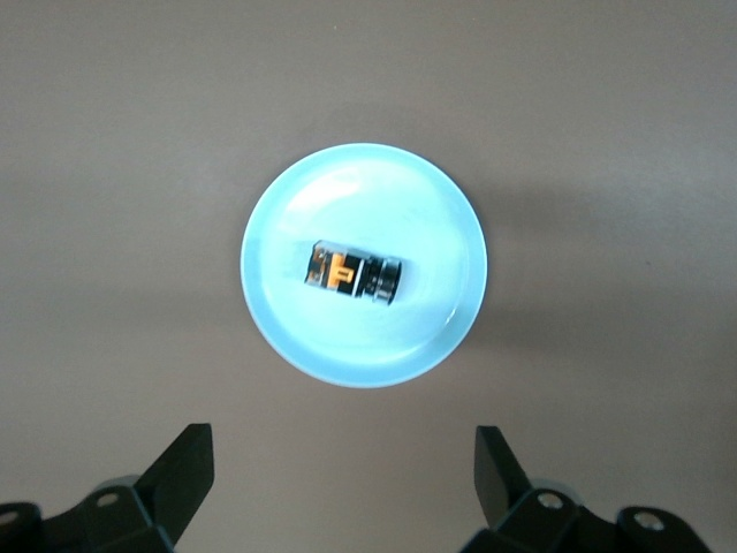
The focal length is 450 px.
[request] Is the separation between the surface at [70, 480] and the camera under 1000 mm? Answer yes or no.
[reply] yes
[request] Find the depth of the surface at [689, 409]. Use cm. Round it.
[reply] 36 cm
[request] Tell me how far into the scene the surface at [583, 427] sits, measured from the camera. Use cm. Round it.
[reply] 37 cm
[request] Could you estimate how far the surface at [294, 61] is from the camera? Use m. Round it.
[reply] 0.33 m
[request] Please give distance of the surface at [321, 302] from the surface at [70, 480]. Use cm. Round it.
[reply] 29 cm
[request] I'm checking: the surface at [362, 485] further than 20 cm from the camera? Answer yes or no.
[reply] yes
